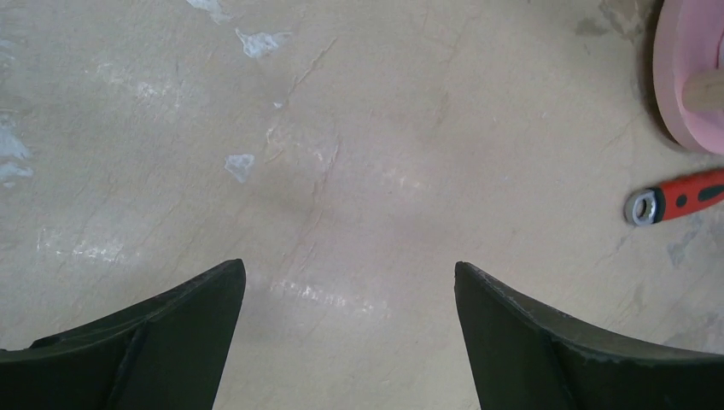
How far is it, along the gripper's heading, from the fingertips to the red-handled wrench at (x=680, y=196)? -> 147 millimetres
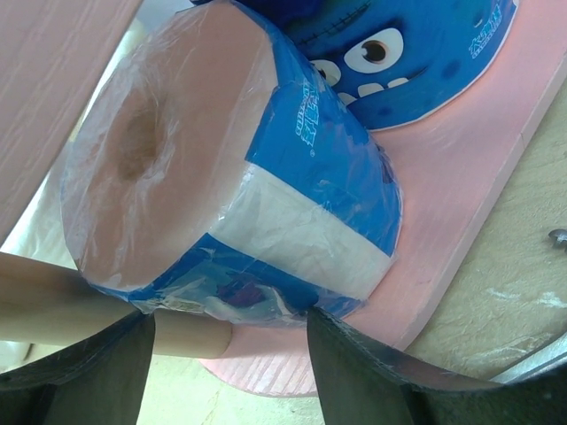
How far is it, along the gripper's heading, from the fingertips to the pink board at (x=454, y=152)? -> 56 millimetres
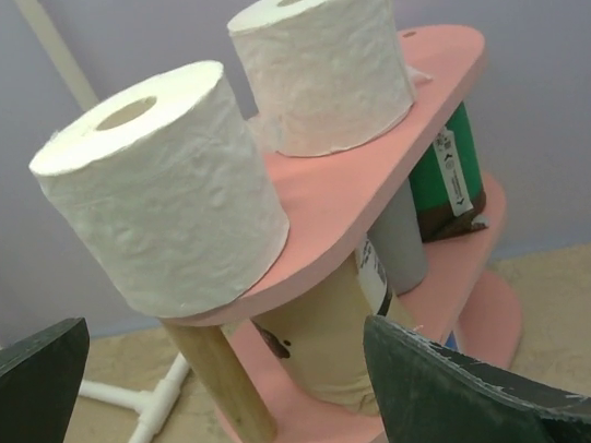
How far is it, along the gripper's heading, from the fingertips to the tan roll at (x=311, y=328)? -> 96 millimetres
